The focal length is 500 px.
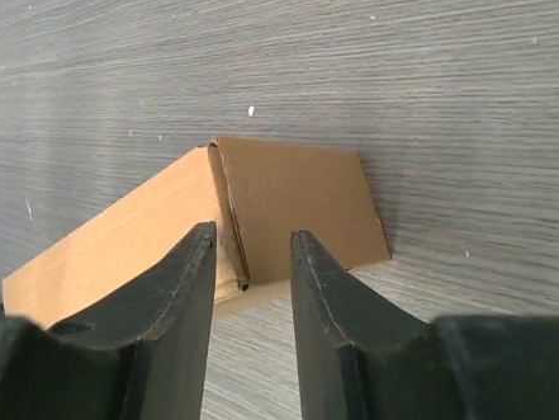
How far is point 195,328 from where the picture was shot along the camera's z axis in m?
0.10

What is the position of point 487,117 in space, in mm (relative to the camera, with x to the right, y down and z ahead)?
(80, -36, 192)

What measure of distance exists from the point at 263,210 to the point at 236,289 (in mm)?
29

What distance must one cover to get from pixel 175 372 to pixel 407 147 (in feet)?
0.53

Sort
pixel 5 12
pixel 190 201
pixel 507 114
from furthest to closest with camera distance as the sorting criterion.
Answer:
pixel 5 12 > pixel 507 114 > pixel 190 201

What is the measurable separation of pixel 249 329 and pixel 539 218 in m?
0.16

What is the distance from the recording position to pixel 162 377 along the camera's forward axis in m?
0.07

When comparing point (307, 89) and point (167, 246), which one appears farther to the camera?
point (307, 89)

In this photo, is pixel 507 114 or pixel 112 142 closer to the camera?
pixel 507 114

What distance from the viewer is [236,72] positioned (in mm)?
275

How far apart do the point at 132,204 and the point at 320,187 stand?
71 mm

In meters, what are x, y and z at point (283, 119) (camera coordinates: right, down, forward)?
(0.002, -0.047, 0.255)

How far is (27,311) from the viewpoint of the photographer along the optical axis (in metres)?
0.24

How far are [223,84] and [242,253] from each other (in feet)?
0.52

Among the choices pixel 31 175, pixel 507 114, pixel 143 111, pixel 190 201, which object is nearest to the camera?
pixel 190 201

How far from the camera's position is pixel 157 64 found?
32.0 cm

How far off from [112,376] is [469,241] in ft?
0.57

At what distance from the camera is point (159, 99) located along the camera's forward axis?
1.050ft

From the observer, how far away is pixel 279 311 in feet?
0.86

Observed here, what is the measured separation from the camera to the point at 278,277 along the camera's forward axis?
0.509 feet

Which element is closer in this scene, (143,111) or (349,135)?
(349,135)

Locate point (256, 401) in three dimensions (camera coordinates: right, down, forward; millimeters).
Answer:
(-13, 103, 274)

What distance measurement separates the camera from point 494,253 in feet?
0.63
